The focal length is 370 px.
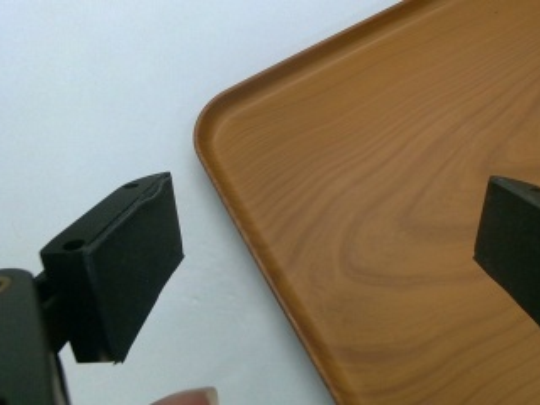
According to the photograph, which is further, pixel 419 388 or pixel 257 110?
pixel 257 110

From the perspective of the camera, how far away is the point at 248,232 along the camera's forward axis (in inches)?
7.74

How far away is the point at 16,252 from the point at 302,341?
0.554ft

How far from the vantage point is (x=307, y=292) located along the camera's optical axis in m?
0.18

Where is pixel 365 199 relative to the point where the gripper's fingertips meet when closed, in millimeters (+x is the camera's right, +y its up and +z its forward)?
(31, 3, 84)

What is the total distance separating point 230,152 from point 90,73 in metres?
0.13

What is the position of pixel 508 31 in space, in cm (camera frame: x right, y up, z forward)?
(15.6, 11.3, 22.5)

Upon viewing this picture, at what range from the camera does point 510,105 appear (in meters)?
0.20

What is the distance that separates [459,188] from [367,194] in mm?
50

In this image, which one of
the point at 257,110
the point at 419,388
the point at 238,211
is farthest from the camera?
the point at 257,110

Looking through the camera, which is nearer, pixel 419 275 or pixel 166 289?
pixel 419 275

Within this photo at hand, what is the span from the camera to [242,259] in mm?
194

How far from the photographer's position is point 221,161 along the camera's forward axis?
0.716ft

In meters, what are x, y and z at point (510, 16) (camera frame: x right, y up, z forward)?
(0.161, 0.125, 0.230)

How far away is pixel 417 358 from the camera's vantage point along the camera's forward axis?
160 millimetres

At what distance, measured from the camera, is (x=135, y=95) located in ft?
0.83

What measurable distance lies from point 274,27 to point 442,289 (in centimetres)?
20.5

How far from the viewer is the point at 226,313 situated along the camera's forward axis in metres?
0.18

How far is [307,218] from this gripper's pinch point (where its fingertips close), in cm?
8.5

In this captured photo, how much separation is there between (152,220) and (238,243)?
10.9cm

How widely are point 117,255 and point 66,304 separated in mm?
12

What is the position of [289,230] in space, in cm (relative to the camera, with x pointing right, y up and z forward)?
(1.1, -1.5, 19.4)

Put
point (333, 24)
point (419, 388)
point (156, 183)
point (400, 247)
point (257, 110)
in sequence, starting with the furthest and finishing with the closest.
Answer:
1. point (333, 24)
2. point (257, 110)
3. point (400, 247)
4. point (419, 388)
5. point (156, 183)

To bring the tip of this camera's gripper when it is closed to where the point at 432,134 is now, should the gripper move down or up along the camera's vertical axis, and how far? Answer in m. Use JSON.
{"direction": "up", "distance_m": 0.042}

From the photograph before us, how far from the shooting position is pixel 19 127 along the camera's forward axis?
25.5cm

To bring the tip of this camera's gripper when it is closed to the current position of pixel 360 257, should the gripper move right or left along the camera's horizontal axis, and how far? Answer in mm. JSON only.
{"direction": "right", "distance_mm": 26}
